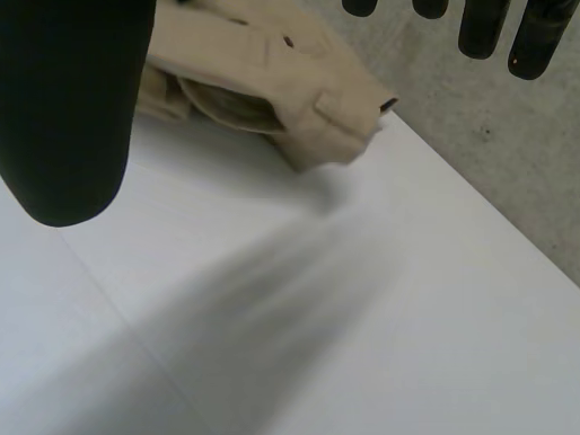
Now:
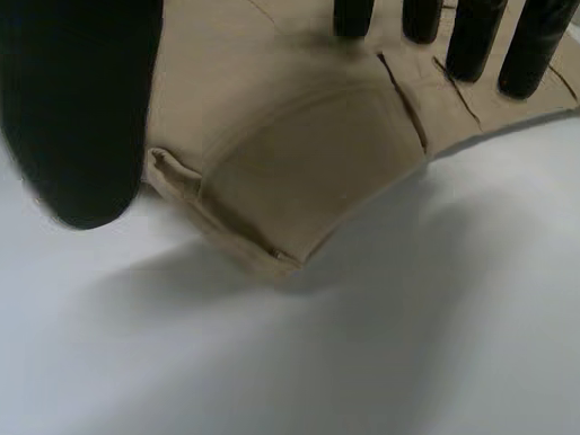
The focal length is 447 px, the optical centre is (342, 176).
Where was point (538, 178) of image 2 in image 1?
[128, 241]
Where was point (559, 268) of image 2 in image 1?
[85, 331]
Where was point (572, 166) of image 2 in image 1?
[177, 227]
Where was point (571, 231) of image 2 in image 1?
[125, 294]
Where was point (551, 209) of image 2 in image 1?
[120, 272]
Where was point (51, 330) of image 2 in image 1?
out of view
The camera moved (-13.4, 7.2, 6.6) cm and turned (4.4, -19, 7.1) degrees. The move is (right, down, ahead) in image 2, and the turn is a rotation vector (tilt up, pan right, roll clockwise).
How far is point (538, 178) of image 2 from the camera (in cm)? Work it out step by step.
Same point in image 1: (128, 241)
Lens distortion: small
Corrected for the turn = (128, 241) rotated by (-4.4, 19, -7.1) degrees = (299, 285)
Shift in x = 299 - 538 = -239 px
Pixels from centre = 299 - 342 = -43 px
Depth = (focal length * move right - pixels from centre * move ahead) / shift = (447 * (-13.4) - (-43) * 6.6) / (-239) = (-5989.8 - (-283.8)) / (-239) = -5706 / (-239) = 23.9 cm
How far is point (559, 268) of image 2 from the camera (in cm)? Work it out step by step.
Same point in image 1: (85, 331)
Lens distortion: small
Corrected for the turn = (85, 331) rotated by (-4.4, 19, -7.1) degrees = (271, 370)
Shift in x = 271 - 559 = -288 px
Pixels from centre = 271 - 342 = -71 px
Depth = (focal length * move right - pixels from centre * move ahead) / shift = (447 * (-13.4) - (-71) * 6.6) / (-288) = (-5989.8 - (-468.6)) / (-288) = -5521.2 / (-288) = 19.2 cm
